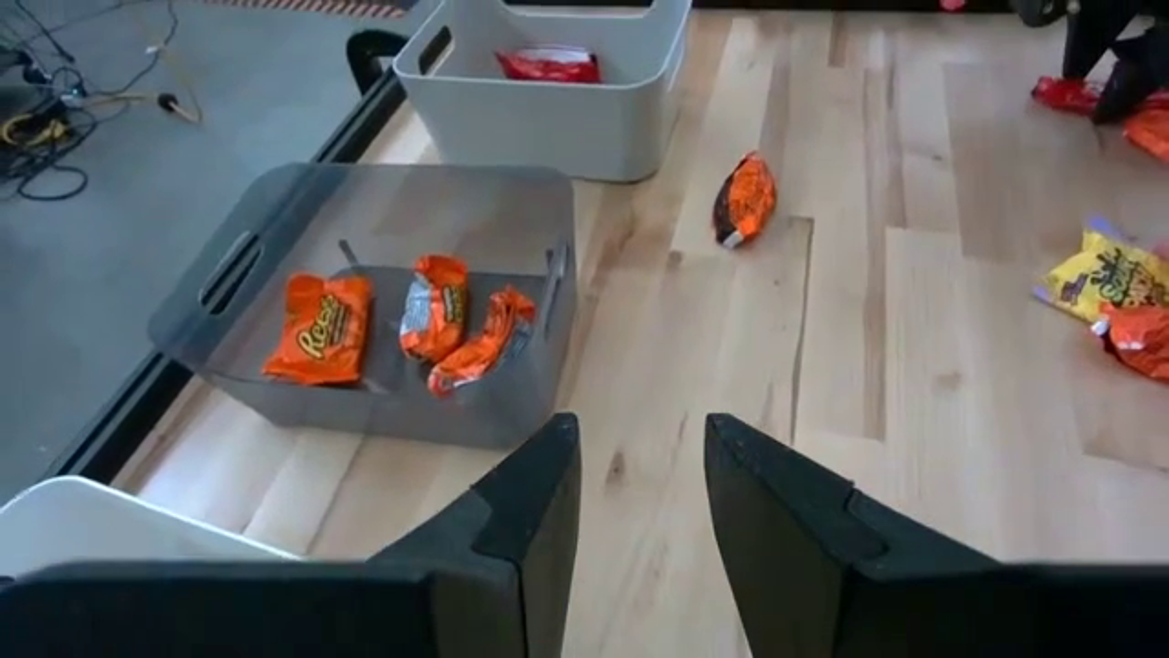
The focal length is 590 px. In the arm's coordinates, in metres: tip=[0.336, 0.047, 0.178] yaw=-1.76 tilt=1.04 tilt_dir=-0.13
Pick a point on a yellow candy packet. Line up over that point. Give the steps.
Yellow candy packet: at (1115, 275)
Spot straight below the gripper: (659, 653)
Error right in the picture ≈ 0.260 m
Error up in the picture ≈ 0.175 m
Picture right, in the arm's axes = (cos(yaw), sin(yaw)) = (cos(-1.76), sin(-1.76)) = (-0.188, -0.982)
Picture up, in the arm's axes = (-sin(yaw), cos(yaw)) = (0.982, -0.188)
Move = error right · picture right + error up · picture up = 0.260 · (-0.188, -0.982) + 0.175 · (0.982, -0.188) = (0.123, -0.288) m
Target = tip + move = (0.336, 0.047) + (0.123, -0.288) = (0.459, -0.241) m
Distance to move = √(0.123² + (-0.288)²) = 0.313 m
Lined up to begin with (within 0.02 m)? 0.313 ≥ 0.02, so no
